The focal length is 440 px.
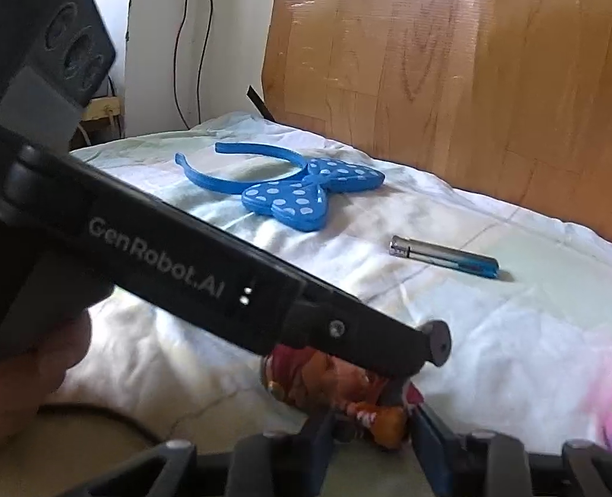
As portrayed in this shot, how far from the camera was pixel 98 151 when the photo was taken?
56.0cm

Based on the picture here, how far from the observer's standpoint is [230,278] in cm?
9.8

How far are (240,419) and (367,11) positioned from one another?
52.5 cm

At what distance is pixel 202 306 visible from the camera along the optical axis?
97mm

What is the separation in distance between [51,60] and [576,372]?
27.2cm

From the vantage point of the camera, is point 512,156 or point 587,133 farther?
point 512,156

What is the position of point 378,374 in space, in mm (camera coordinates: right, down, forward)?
(22, 39, 132)

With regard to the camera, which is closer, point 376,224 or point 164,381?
point 164,381

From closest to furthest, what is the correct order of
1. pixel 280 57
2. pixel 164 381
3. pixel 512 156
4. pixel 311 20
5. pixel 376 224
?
pixel 164 381 < pixel 376 224 < pixel 512 156 < pixel 311 20 < pixel 280 57

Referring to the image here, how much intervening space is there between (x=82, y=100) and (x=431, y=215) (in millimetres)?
310

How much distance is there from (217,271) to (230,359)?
0.382 ft

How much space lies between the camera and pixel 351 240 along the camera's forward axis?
33.3cm

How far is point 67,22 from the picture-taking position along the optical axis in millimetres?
111

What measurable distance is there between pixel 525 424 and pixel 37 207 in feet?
0.650

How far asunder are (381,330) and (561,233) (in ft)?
1.142

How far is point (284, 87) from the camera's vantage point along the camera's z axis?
661 millimetres

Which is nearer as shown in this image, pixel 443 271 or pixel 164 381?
pixel 164 381

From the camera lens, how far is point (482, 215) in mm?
402

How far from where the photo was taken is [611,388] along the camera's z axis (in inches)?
7.29

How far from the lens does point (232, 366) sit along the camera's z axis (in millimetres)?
198

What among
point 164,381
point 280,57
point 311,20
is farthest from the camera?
point 280,57

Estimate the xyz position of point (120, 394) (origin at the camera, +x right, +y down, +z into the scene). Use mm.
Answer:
(-85, 61, 178)

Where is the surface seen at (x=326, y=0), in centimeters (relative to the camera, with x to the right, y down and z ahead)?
(1.5, -35.2, 55.7)
